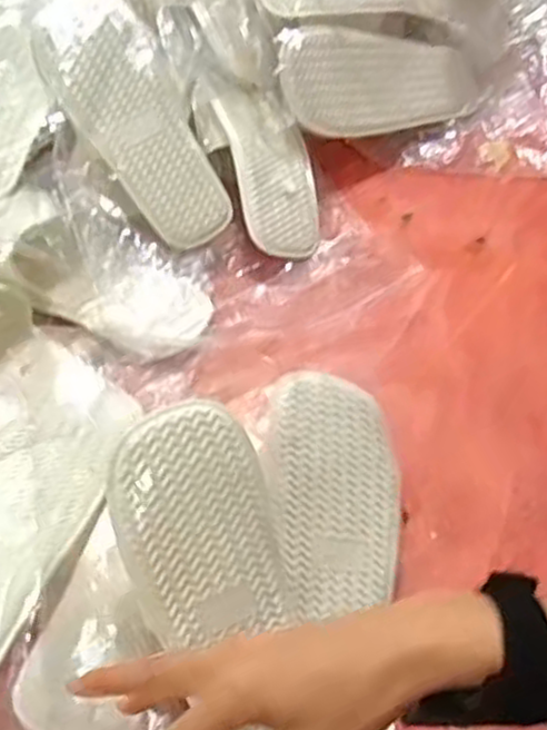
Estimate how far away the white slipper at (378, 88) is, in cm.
78.4
